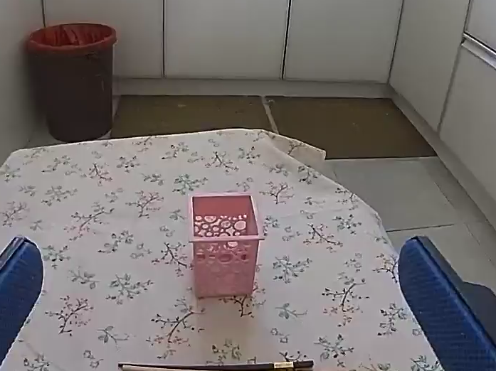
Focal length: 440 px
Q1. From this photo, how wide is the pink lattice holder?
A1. 70 mm

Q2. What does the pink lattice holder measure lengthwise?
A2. 119 mm

